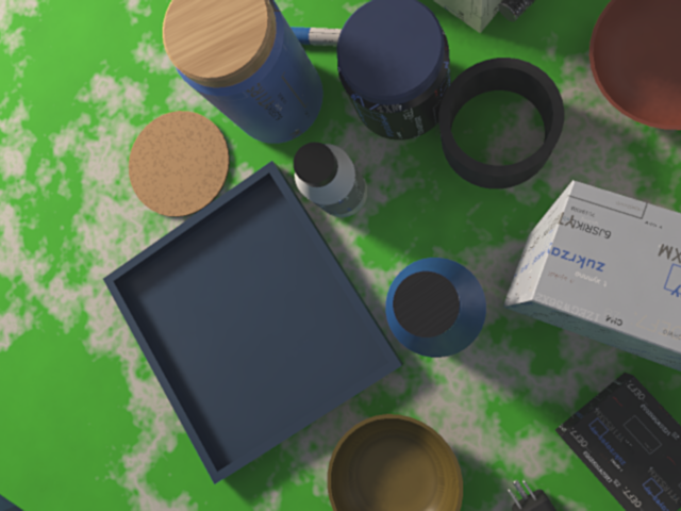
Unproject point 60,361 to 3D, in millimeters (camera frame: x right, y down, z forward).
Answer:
(-259, 98, 564)

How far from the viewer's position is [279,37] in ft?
1.361

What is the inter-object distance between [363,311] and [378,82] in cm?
18.0

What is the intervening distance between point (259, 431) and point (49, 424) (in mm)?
202

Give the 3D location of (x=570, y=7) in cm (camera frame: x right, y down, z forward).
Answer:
(19.1, -20.5, 50.3)

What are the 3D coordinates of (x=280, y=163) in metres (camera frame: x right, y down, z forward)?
(-0.053, -0.082, 0.540)

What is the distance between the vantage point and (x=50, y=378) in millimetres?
564

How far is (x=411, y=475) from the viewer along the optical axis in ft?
1.600

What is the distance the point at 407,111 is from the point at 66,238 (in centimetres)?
34.5

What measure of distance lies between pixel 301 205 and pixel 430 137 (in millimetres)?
124

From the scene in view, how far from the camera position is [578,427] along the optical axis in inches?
17.56

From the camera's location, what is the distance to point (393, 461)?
492 mm

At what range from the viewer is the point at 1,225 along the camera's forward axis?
0.590m

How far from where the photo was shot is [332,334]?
1.682ft

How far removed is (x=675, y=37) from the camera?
1.577 feet

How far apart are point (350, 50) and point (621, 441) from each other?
343 mm

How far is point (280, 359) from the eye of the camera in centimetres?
51.9
